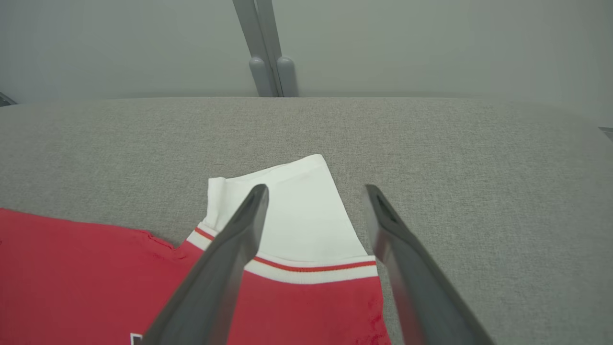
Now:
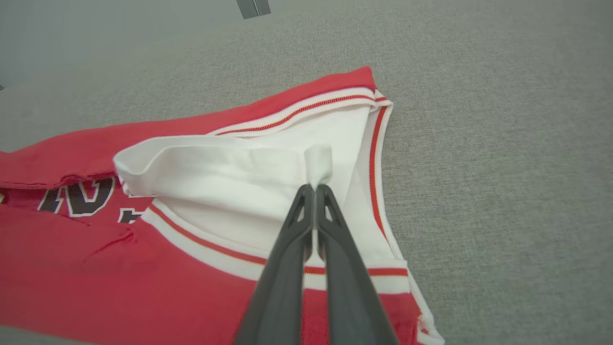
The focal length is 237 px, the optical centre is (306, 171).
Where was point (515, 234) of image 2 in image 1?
out of view
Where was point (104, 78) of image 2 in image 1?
[86, 180]
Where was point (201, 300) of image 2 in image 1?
out of view
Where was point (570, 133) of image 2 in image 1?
out of view
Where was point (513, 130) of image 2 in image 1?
out of view
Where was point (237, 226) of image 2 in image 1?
out of view
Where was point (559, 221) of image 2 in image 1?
out of view
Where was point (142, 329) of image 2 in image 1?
out of view
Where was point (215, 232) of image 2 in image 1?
out of view
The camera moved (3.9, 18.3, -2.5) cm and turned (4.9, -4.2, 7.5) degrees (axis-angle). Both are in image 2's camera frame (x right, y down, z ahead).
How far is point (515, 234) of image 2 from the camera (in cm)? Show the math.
Same point in image 1: out of view, so can't triangulate
Depth ≈ 12.5 cm
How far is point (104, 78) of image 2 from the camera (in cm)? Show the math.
Same point in image 1: (86, 180)
Lens distortion: too large to triangulate
Depth ≈ 29.6 cm
